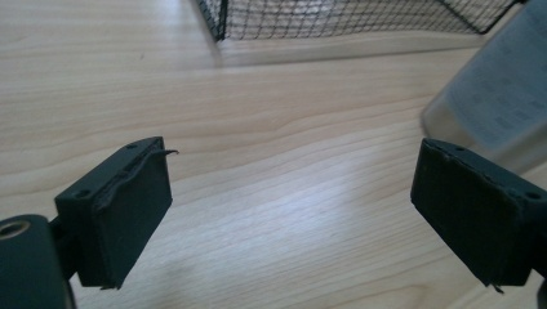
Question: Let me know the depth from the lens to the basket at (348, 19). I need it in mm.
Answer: approximately 309 mm

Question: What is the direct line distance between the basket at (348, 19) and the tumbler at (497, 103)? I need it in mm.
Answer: approximately 186 mm

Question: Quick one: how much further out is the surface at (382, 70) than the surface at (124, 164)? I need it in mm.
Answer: approximately 190 mm

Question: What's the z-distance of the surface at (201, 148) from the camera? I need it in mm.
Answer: approximately 175 mm

